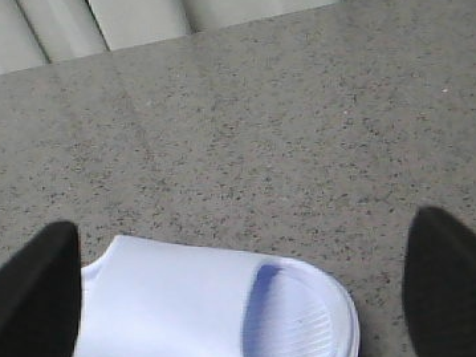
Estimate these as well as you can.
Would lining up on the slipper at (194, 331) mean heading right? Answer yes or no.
No.
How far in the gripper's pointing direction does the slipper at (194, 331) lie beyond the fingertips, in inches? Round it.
5 in.
